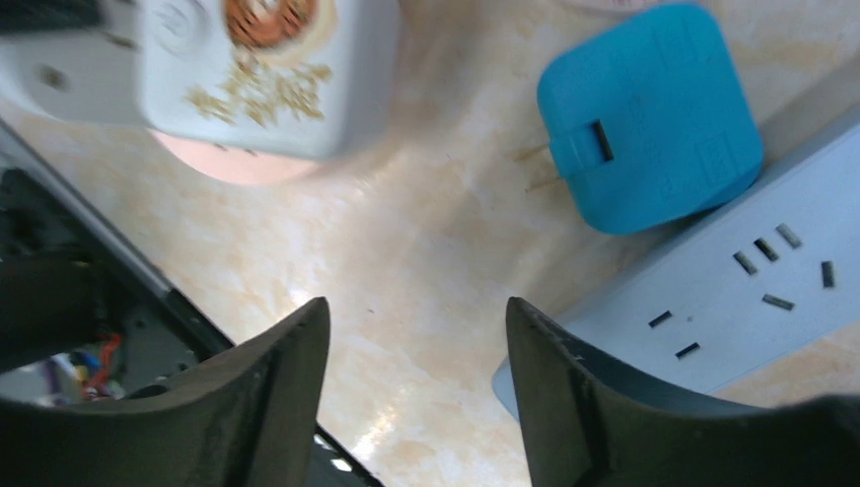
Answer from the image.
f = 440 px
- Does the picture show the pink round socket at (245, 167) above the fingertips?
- yes
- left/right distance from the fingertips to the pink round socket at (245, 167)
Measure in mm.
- left by 69 mm
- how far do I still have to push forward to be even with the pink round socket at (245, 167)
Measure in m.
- 0.055 m
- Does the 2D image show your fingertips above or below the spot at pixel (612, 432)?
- above
